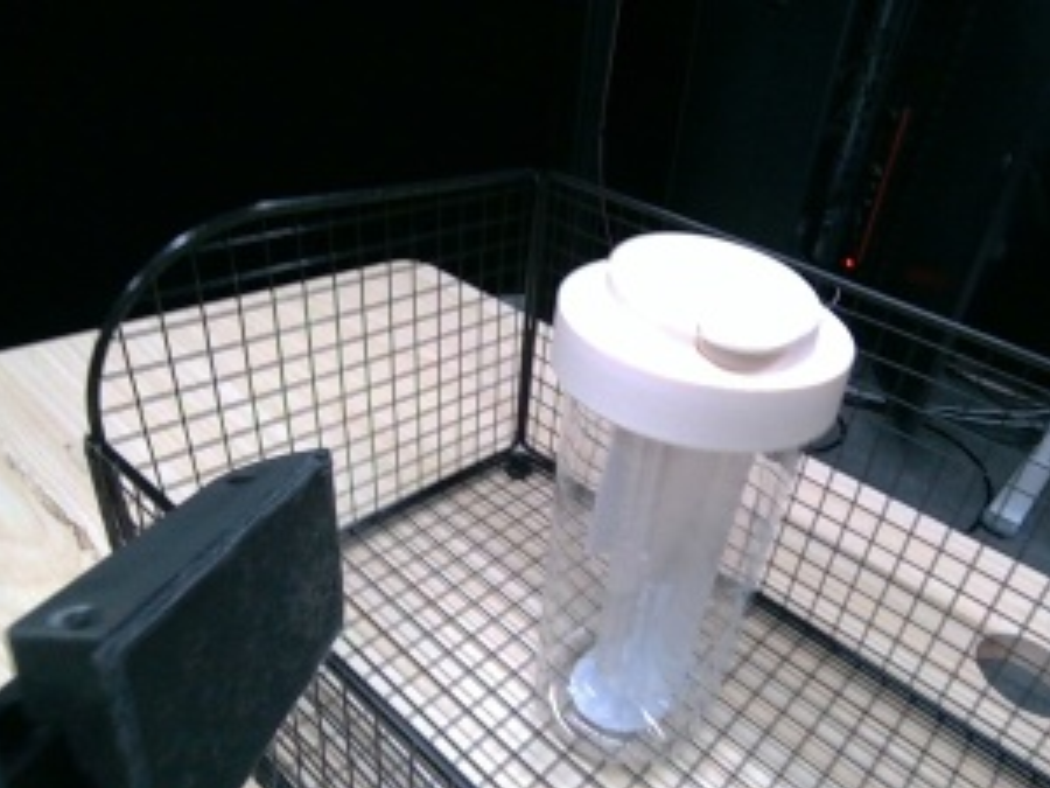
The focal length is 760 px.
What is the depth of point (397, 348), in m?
0.523
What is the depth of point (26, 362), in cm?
44.8
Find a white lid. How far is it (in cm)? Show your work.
Pixel: (701, 351)
Opposite edges: (557, 302), (846, 384)
Size in the image = √((846 − 557)² + (384 − 302)²) = 300 px
Actual size ≈ 8.0 cm
Depth = focal length × actual size / size in the image = 760 × 8.0 / 300 = 20.3 cm
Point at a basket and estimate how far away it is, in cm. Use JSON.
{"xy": [897, 740], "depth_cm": 31.0}
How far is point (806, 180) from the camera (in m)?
1.498
